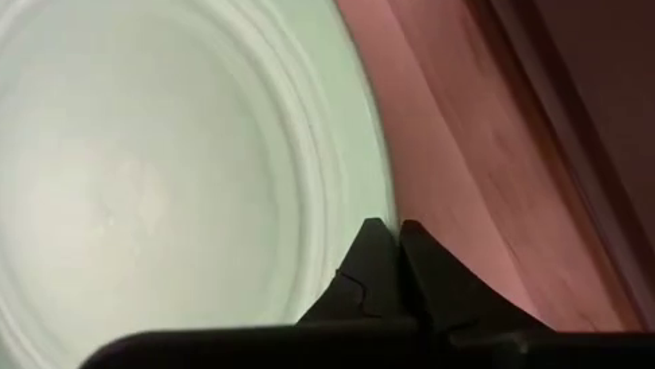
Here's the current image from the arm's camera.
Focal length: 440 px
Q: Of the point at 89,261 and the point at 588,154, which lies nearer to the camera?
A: The point at 588,154
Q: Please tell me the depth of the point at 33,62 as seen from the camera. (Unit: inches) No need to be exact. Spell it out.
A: Seven inches
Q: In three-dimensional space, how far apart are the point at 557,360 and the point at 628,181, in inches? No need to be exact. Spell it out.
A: Seven inches
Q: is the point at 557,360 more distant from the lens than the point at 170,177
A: No
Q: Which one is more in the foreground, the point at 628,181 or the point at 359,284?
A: The point at 359,284
